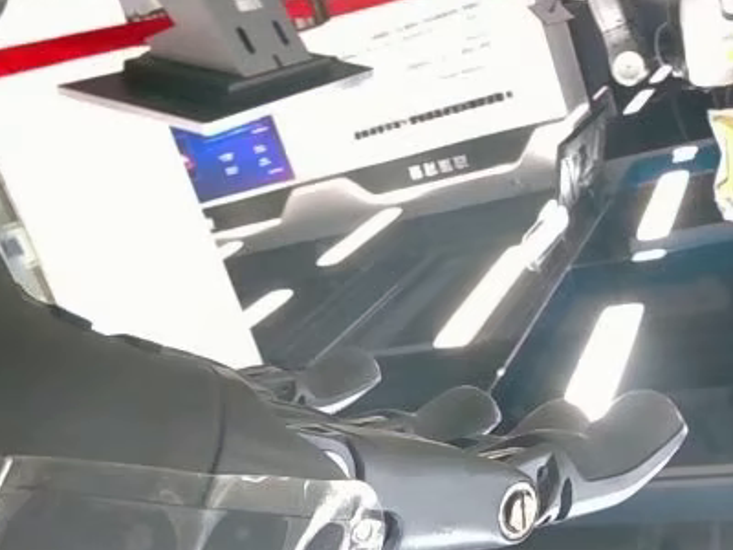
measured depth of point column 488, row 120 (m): 7.73
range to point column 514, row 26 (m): 7.27
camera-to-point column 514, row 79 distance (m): 7.47
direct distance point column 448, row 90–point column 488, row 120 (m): 0.50
